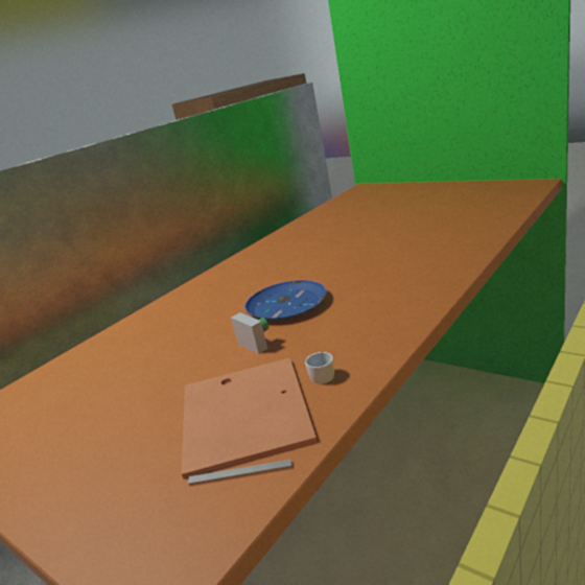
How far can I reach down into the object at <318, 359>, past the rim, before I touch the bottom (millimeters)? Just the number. 26
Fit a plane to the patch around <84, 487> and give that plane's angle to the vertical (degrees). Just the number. 90
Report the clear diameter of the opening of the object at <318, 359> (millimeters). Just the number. 38
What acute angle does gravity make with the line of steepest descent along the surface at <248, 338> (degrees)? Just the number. 0
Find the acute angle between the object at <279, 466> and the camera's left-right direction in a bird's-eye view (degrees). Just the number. 1
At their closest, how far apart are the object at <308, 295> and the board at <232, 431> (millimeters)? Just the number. 130
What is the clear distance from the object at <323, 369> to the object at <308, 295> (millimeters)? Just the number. 173
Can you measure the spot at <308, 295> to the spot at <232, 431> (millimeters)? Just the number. 414
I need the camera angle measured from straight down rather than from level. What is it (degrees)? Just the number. 66
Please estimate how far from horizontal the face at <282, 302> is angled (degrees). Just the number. 0
